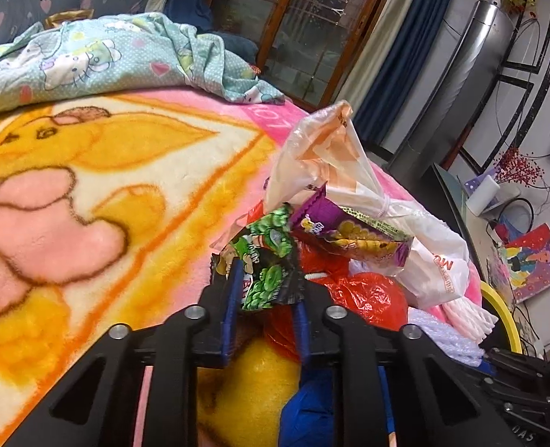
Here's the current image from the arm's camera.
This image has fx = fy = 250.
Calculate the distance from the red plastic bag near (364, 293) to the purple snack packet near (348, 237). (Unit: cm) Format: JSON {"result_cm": 3.1}
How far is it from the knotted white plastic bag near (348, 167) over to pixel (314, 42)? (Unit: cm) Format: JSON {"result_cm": 245.4}
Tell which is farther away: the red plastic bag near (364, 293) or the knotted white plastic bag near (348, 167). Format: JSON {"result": "knotted white plastic bag"}
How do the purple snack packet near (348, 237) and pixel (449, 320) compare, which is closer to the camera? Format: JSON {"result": "purple snack packet near (348, 237)"}
